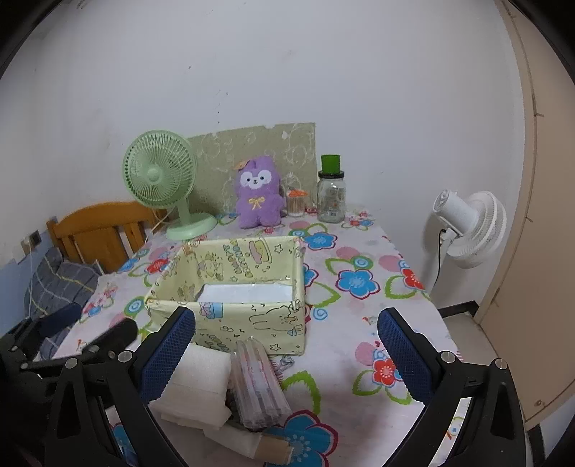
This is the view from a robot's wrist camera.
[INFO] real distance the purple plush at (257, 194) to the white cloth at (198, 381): 20.1 inches
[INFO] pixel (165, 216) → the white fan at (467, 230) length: 42.5 inches
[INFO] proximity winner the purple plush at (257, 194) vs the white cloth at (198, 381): the white cloth
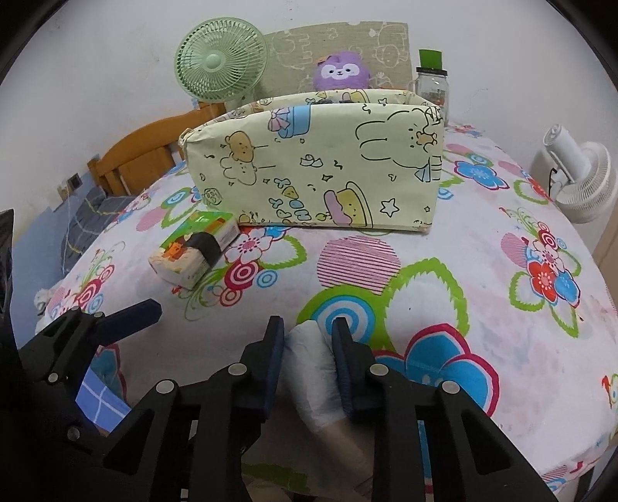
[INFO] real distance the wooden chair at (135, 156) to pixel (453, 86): 46.9 inches
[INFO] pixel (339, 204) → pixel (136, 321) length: 6.5 inches
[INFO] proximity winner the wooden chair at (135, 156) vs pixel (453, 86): pixel (453, 86)
